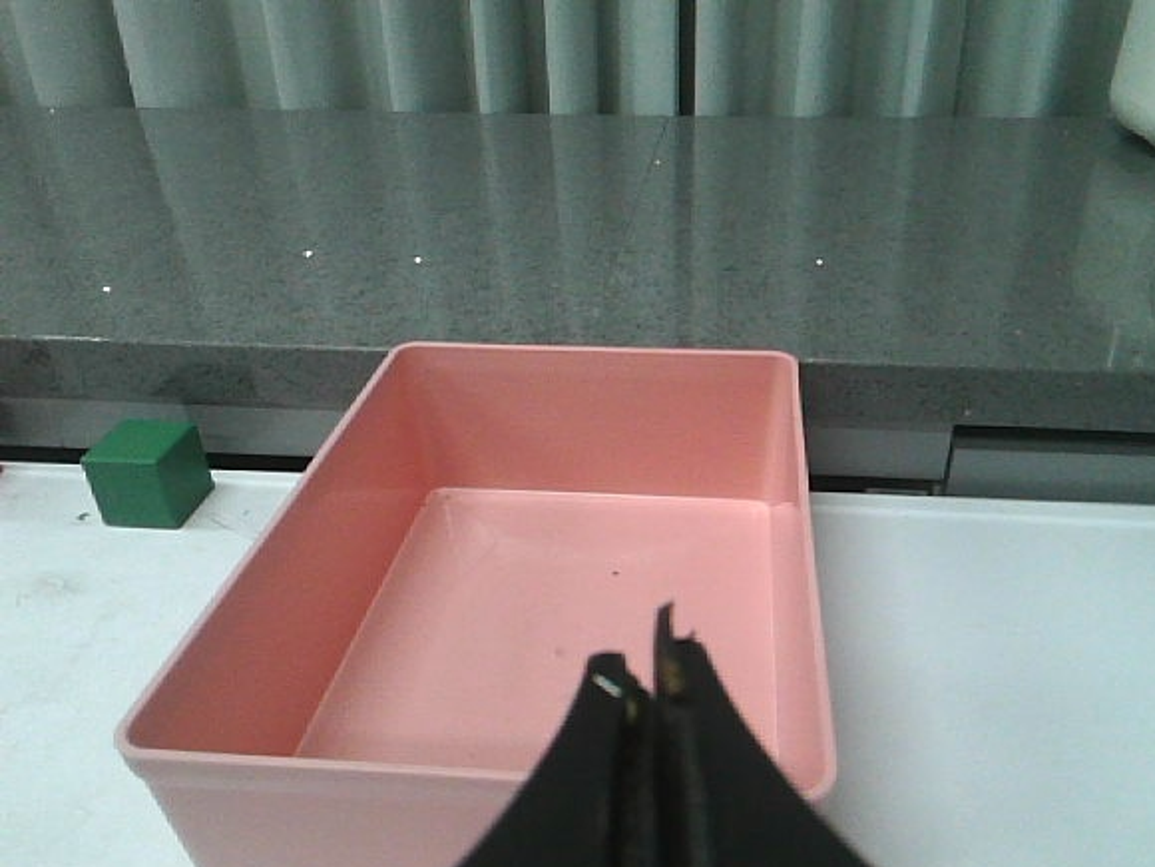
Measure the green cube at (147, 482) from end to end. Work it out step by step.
Physical span ~ 6.5 cm
Edge pixels: (147, 421), (147, 527)
Span in pixels = 527 - 421 = 106 px
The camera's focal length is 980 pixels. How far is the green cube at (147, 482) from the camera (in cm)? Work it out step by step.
Distance from the camera = focal length * physical span / span in pixels = 980 * 6.5 / 106 = 60.1 cm
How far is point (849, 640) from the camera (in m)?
0.509
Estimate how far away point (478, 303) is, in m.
0.662
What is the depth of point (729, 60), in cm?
109.7
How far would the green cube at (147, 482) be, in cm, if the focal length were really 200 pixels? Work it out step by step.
Distance from the camera = focal length * physical span / span in pixels = 200 * 6.5 / 106 = 12.3 cm
